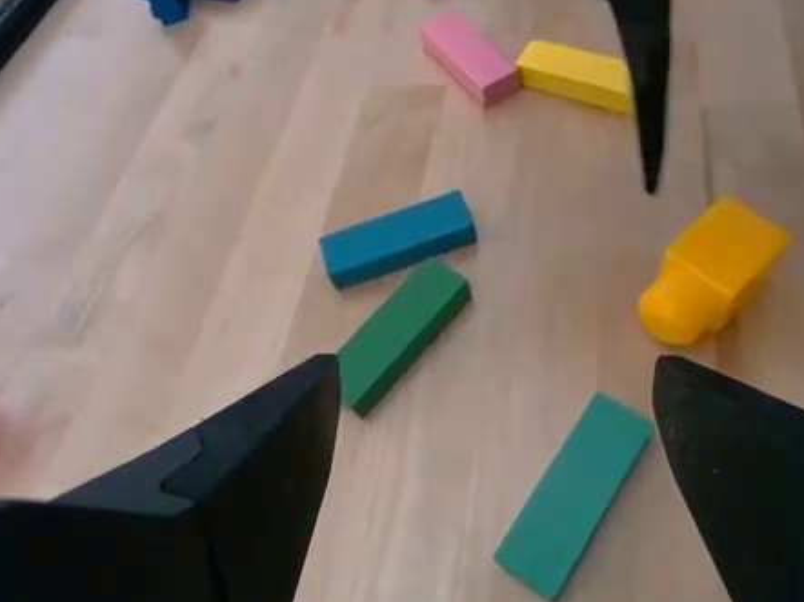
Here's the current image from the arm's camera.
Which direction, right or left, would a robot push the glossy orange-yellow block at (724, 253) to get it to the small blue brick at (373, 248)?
left
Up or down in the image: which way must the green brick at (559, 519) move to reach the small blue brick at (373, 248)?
up
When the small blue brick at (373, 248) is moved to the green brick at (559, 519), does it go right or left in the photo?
right
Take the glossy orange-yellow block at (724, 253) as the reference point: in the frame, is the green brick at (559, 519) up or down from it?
down
